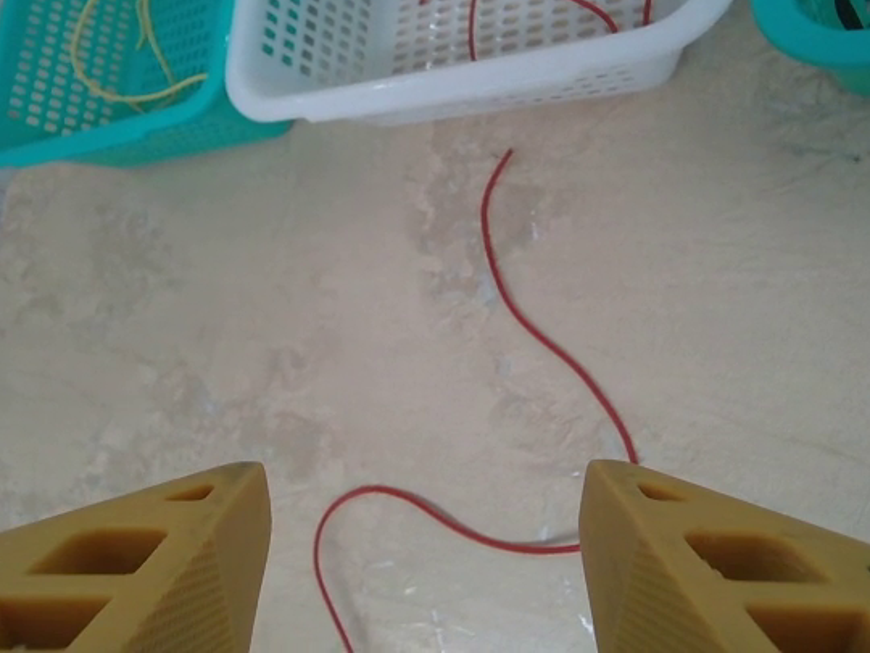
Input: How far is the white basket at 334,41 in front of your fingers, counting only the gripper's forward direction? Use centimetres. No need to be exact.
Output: 36 centimetres.
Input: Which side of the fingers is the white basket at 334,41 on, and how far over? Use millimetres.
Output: Left by 62 millimetres.
